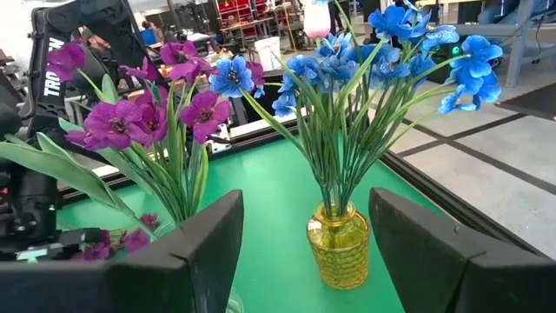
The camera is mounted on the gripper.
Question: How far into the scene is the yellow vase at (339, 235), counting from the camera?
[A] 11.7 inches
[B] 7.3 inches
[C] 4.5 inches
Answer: [A] 11.7 inches

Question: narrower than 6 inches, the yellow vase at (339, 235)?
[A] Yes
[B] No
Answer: [A] Yes

